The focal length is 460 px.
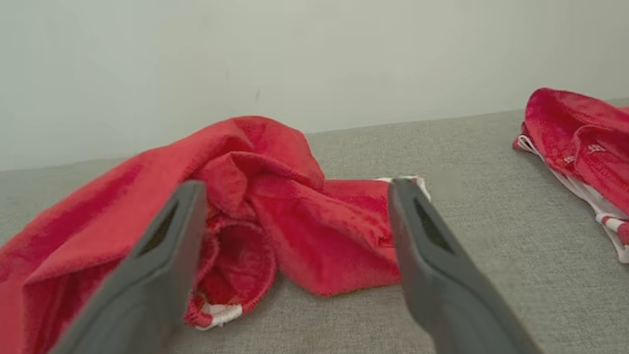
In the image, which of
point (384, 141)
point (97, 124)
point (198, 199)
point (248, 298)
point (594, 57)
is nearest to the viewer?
point (198, 199)

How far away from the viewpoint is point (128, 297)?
78mm

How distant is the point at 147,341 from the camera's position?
77 mm

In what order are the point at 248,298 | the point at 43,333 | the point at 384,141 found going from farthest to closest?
the point at 384,141
the point at 248,298
the point at 43,333

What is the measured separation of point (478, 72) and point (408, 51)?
0.098 m

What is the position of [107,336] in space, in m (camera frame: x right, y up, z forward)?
(-0.032, -0.025, 0.069)

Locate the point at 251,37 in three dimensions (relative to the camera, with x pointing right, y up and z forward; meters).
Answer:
(-0.086, 0.188, 0.613)

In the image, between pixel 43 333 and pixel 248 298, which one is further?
pixel 248 298

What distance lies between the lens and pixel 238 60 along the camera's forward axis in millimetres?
628

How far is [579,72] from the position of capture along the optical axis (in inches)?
23.62

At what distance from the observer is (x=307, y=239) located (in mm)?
247

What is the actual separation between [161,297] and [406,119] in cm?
59.4

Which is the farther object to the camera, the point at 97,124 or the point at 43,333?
the point at 97,124

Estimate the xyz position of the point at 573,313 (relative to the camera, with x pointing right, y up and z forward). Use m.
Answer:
(0.129, -0.068, 0.224)

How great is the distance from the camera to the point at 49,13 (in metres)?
0.619

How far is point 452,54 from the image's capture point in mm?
603

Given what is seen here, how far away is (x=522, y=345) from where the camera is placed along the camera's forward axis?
0.068 m

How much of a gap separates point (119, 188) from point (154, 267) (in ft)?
0.490

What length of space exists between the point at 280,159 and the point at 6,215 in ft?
0.970

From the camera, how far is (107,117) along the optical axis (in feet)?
2.237

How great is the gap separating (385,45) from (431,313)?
563 mm

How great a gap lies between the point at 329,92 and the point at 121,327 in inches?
23.11

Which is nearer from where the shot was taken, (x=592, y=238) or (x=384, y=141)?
(x=592, y=238)
